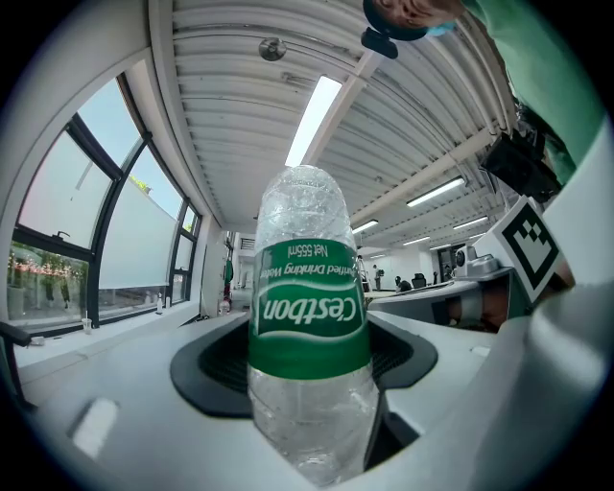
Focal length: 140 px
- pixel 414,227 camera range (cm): 468.9
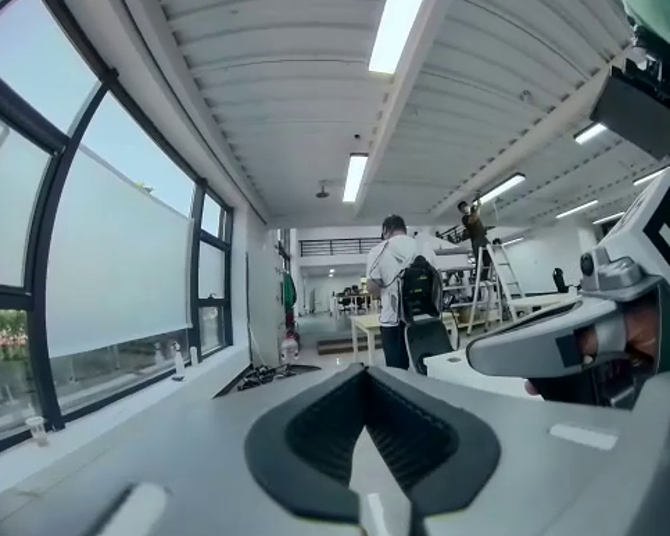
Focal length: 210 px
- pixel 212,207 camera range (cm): 288.4
